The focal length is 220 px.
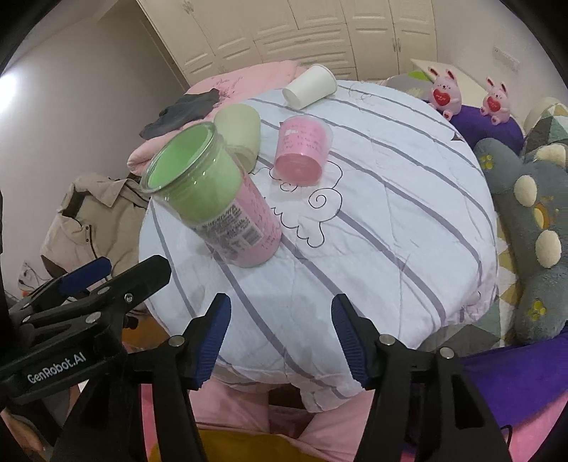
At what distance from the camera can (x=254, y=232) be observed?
0.594ft

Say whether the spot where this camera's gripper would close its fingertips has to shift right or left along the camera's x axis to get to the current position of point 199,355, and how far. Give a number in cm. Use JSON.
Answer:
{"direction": "left", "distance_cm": 3.1}

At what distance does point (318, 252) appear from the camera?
204mm

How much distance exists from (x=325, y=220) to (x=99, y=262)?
22.3 cm

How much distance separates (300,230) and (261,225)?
0.174 ft

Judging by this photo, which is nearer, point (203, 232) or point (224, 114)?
point (203, 232)

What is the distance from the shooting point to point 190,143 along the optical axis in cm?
14.0

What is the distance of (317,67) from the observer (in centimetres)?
30.1

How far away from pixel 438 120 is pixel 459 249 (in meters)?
0.236

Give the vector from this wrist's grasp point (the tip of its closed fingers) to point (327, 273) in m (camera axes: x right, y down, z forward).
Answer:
(0.041, -0.010, 0.061)

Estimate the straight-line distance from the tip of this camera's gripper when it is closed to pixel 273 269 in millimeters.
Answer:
81

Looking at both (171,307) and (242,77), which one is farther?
(242,77)

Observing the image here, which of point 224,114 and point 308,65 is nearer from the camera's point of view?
point 224,114

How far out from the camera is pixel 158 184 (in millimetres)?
126

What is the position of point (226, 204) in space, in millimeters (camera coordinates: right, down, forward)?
(-37, -26, 146)

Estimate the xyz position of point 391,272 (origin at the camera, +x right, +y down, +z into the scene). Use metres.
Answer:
(0.096, 0.025, 0.172)

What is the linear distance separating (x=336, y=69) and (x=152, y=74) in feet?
8.476

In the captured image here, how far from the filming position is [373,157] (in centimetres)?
24.1

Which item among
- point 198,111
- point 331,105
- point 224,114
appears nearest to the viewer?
point 224,114

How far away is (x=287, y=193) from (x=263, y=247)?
0.085 m

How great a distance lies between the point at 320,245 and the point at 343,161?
121 mm

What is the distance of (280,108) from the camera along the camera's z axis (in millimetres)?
371

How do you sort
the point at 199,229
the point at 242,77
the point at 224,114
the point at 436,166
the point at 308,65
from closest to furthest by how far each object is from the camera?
the point at 199,229
the point at 436,166
the point at 224,114
the point at 242,77
the point at 308,65

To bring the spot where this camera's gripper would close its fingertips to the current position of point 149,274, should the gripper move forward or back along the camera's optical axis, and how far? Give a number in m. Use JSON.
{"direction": "back", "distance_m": 0.029}

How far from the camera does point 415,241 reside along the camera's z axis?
17.6 cm

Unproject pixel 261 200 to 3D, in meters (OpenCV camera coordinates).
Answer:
(-0.016, -0.037, 0.184)

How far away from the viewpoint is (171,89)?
248.1 cm
